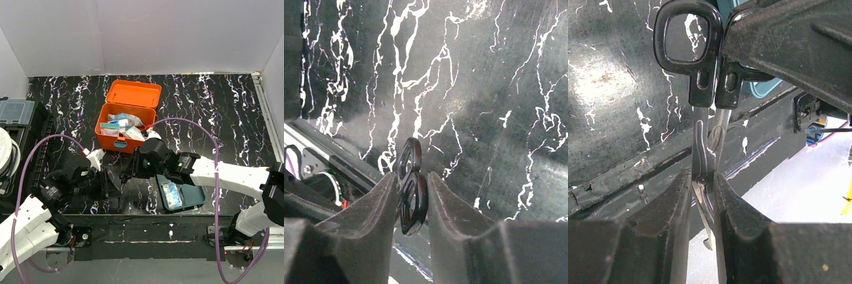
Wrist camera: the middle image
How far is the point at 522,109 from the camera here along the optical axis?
22.4 centimetres

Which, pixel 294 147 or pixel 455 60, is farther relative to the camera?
pixel 294 147

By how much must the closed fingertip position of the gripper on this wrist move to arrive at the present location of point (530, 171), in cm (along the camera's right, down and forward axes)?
(10.1, 0.5, 8.2)

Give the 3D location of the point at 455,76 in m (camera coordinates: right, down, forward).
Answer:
(0.029, -0.065, 0.256)

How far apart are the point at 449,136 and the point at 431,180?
14.7cm

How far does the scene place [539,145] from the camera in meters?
0.222

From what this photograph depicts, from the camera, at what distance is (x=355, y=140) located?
1.216 ft

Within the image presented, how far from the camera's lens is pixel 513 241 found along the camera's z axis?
0.033m

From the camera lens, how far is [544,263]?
3.1 cm

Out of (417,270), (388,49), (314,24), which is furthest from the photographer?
(314,24)

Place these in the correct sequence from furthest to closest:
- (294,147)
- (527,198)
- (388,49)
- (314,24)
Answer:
1. (294,147)
2. (314,24)
3. (388,49)
4. (527,198)

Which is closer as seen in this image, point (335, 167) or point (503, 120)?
point (503, 120)

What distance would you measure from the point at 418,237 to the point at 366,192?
0.105 metres

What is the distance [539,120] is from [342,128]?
0.904 feet

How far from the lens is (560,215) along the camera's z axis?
0.222m

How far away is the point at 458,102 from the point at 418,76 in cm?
5.7

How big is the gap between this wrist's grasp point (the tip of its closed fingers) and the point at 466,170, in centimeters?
13.1

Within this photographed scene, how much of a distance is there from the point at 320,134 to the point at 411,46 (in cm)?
23.6

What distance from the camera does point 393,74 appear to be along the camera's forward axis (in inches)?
11.95

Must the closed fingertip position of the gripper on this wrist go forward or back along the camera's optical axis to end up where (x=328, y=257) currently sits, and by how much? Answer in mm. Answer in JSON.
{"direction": "back", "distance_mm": 103}

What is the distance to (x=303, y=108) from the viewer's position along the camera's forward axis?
0.442 meters

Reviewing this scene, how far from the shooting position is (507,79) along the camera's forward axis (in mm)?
227

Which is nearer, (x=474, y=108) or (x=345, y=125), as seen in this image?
(x=474, y=108)

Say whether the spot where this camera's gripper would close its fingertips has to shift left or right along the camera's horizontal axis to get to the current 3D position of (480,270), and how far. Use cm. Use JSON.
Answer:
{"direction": "right", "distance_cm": 1.9}

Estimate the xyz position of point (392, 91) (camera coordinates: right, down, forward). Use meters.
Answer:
(-0.041, -0.061, 0.309)

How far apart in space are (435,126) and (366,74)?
0.121 m

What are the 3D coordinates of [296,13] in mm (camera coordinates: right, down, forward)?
(-196, -195, 378)
